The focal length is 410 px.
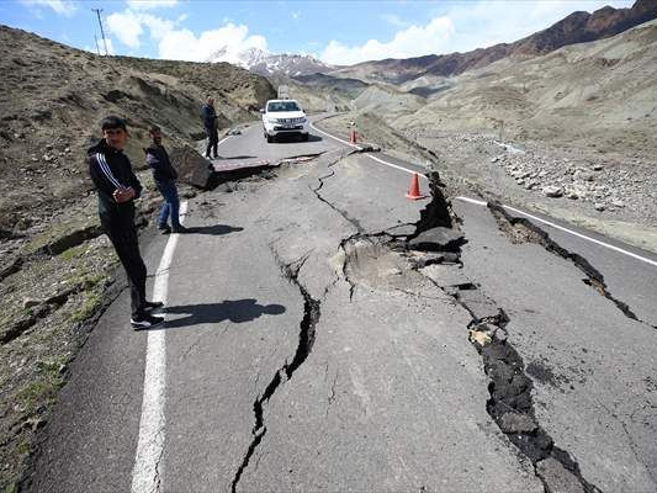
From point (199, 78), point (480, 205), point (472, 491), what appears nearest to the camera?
point (472, 491)

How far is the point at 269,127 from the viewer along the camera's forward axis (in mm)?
16734

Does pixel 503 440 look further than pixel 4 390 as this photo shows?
No

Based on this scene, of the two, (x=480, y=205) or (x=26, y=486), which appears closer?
(x=26, y=486)

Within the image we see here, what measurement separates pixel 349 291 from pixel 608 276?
3.70 metres

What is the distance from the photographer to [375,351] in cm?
374

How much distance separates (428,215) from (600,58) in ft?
156

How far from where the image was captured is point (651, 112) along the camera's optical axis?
24765 mm

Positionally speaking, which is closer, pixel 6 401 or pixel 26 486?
pixel 26 486

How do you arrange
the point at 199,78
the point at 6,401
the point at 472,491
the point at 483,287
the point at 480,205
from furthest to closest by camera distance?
the point at 199,78
the point at 480,205
the point at 483,287
the point at 6,401
the point at 472,491

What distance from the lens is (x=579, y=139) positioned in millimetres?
25195

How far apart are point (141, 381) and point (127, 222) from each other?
165cm

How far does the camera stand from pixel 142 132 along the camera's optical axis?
51.5 ft

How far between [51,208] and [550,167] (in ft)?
62.8

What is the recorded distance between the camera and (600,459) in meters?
2.79

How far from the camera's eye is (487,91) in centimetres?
4741

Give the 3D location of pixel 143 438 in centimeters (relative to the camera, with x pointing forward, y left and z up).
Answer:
(280, 127, -132)

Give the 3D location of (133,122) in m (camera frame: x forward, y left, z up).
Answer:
(16.39, 7.82, 4.98)

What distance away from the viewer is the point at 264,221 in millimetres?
7379

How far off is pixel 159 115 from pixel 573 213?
19.8 meters

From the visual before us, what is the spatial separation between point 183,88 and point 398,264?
33992 mm

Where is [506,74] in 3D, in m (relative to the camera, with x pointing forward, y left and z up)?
(59.35, -25.48, 24.70)

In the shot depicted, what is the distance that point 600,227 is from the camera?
912cm
